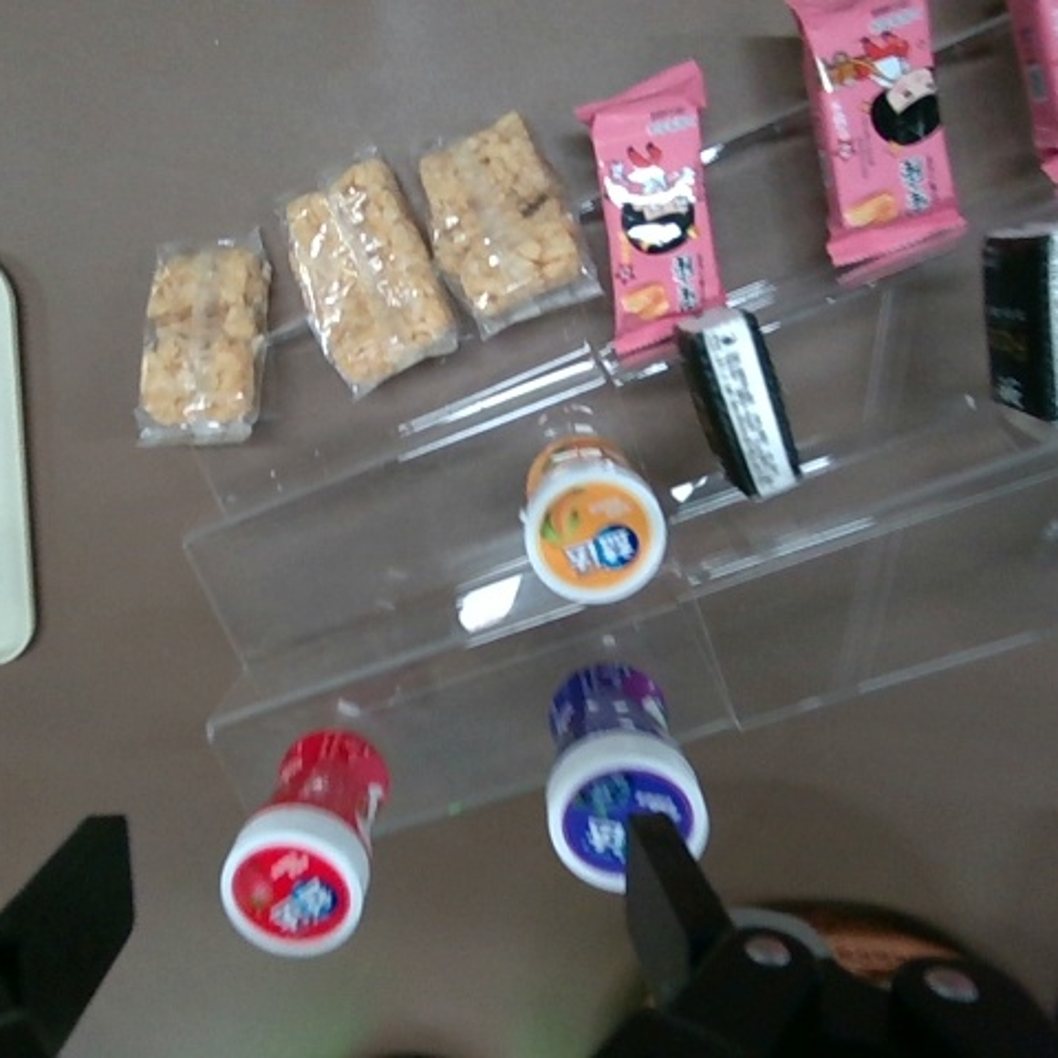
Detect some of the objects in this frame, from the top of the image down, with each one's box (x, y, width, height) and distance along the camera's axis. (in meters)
- pink snack packet: [787, 0, 178, 267]; 0.377 m
- pink snack packet: [575, 62, 150, 299]; 0.385 m
- wrapped peanut snack bar: [419, 112, 183, 227]; 0.420 m
- wrapped peanut snack bar: [284, 156, 174, 241]; 0.439 m
- wrapped peanut snack bar: [137, 234, 134, 211]; 0.455 m

